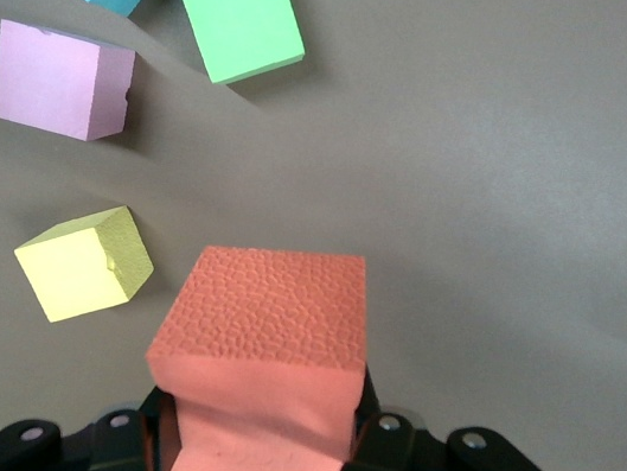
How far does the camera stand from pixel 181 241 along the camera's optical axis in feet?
1.22

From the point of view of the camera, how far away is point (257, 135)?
344mm

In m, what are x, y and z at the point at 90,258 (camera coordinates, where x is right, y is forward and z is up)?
(-0.154, 0.312, -0.016)

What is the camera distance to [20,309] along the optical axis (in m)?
0.39

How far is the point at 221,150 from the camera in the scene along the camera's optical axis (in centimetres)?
34.7

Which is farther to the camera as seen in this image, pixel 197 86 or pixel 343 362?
pixel 197 86

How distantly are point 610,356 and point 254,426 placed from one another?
1.305ft

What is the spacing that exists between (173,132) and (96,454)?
28.2 centimetres

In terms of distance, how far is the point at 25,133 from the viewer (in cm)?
34.2

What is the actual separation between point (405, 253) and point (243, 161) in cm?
14.9

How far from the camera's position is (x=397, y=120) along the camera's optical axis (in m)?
0.34

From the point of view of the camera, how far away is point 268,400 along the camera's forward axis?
120 millimetres

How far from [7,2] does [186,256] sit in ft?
0.74

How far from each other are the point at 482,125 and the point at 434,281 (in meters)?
0.13

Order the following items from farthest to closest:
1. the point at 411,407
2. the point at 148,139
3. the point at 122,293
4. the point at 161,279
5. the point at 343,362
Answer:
the point at 411,407 → the point at 161,279 → the point at 148,139 → the point at 122,293 → the point at 343,362

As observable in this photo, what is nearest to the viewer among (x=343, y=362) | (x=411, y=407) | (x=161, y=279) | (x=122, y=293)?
(x=343, y=362)

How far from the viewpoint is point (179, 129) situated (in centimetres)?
34.3

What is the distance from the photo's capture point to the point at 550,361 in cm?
40.9

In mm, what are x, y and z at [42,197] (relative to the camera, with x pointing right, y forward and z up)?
(-218, 358, 30)

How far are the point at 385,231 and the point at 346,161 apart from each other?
2.56 inches

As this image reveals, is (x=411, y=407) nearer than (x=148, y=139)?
No

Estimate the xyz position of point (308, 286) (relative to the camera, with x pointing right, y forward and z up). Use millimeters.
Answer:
(-2, 140, -15)

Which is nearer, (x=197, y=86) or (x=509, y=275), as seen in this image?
(x=197, y=86)
